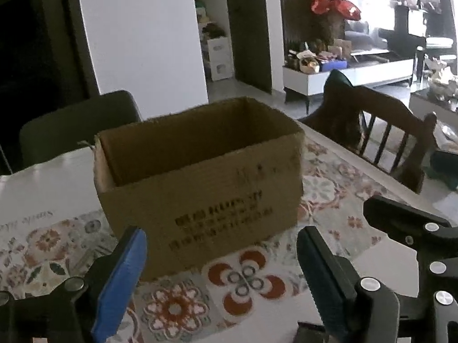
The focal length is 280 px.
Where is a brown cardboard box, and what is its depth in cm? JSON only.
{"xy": [211, 177], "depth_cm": 27.2}
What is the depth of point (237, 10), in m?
3.049
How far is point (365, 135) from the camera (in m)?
0.663
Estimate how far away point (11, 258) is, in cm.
35.0
